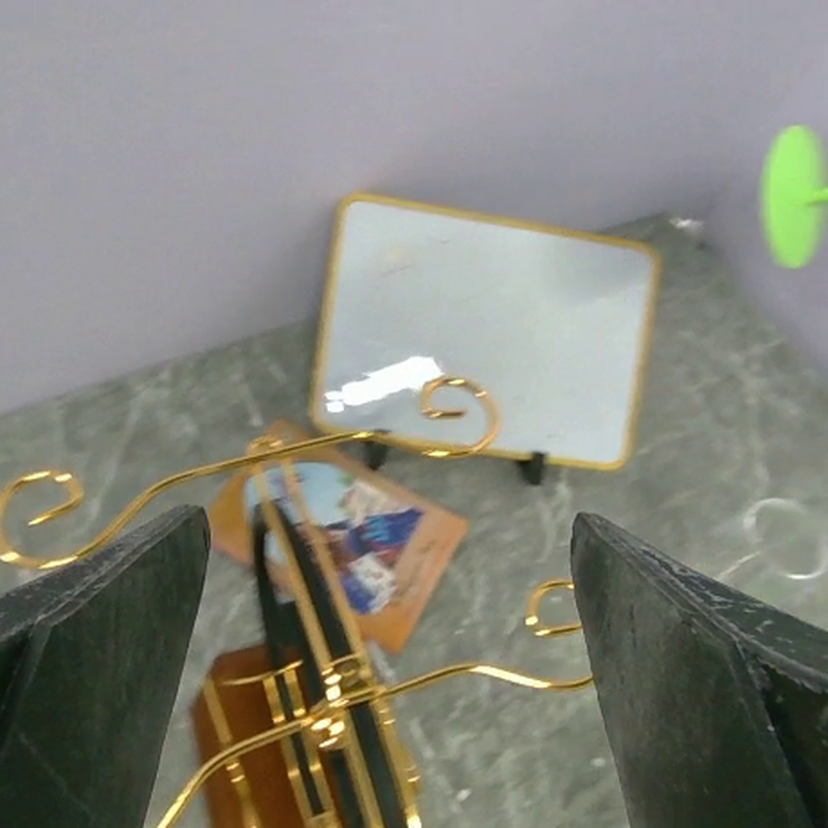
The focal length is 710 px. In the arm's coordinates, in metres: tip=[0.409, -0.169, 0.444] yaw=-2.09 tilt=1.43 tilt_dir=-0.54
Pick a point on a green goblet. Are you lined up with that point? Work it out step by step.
Green goblet: pixel (794, 180)
Where the gripper would land if it went straight down: (343, 680)
Offset right in the image: about 0.225 m
Offset up in the image: about 0.253 m
Image right, in the arm's axes = (cos(yaw), sin(yaw)) = (cos(-2.09), sin(-2.09)) = (-0.496, -0.868)
Image up, in the arm's axes = (-sin(yaw), cos(yaw)) = (0.868, -0.496)
Move = offset right * image right + offset up * image up = 0.225 * (-0.496, -0.868) + 0.253 * (0.868, -0.496) = (0.108, -0.321) m
Target = tip + move = (0.409, -0.169) + (0.108, -0.321) = (0.517, -0.490) m
Distance to move = sqrt(0.108^2 + (-0.321)^2) = 0.339 m
Lined up (within 0.02 m)? 0.339 >= 0.02, so no
